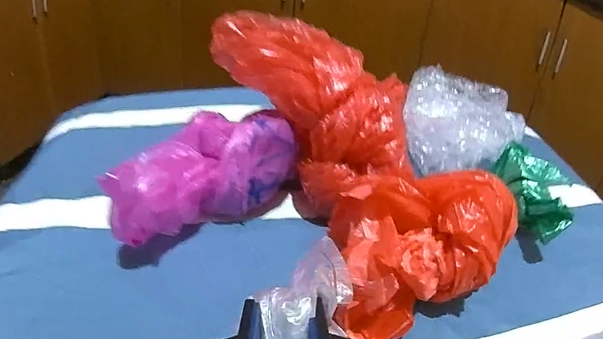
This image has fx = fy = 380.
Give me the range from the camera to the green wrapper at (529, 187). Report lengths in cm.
23.5 centimeters

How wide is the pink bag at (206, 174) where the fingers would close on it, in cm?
6.3 centimeters

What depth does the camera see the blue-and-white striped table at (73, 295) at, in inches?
6.9 inches

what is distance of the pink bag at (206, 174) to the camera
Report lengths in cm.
20.7 centimeters

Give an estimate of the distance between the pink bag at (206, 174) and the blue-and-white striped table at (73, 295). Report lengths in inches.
4.0 inches

